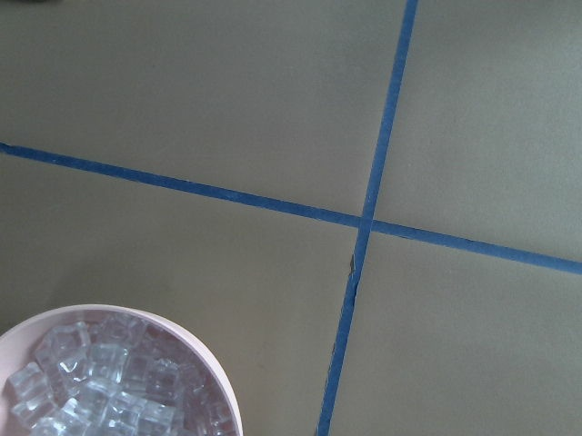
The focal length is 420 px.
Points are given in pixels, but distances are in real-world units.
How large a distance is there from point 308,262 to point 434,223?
0.114 m

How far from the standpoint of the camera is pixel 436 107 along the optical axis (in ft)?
1.221

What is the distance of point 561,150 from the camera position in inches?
14.33

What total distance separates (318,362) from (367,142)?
0.197 m

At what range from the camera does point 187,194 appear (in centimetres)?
37.7

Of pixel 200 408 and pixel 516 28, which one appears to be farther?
pixel 516 28

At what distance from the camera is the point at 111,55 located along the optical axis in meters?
0.391

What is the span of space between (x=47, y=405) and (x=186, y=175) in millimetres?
210

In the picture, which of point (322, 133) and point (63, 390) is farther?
point (322, 133)

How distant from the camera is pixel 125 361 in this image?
1.024ft

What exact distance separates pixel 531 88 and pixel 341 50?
0.560 ft

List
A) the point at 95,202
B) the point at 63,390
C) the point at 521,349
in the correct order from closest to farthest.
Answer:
the point at 63,390
the point at 521,349
the point at 95,202

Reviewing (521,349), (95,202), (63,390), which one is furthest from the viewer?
(95,202)

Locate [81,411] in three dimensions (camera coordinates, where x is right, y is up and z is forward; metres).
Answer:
(-0.152, -0.141, 0.303)

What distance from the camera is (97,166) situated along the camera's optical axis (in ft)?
1.259

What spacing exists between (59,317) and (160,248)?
0.106 m

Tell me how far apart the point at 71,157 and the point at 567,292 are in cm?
45.3

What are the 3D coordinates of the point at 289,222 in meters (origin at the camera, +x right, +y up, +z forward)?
(-0.002, -0.006, 0.371)

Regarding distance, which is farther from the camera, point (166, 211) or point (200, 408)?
point (166, 211)

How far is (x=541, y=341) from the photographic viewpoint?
353 millimetres

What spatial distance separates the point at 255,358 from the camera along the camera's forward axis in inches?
14.29

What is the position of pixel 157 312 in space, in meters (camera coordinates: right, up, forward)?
(-0.118, -0.084, 0.370)

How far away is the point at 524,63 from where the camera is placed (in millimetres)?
371
